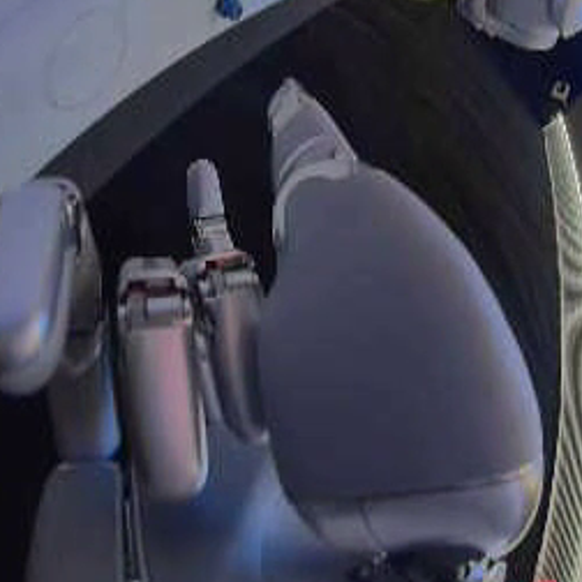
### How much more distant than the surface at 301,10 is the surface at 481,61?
1.31 m

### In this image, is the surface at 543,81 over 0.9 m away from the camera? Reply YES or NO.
YES

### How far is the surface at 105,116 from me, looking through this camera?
0.21 m

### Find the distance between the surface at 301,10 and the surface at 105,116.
0.36 m

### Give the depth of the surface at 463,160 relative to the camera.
1.24 m

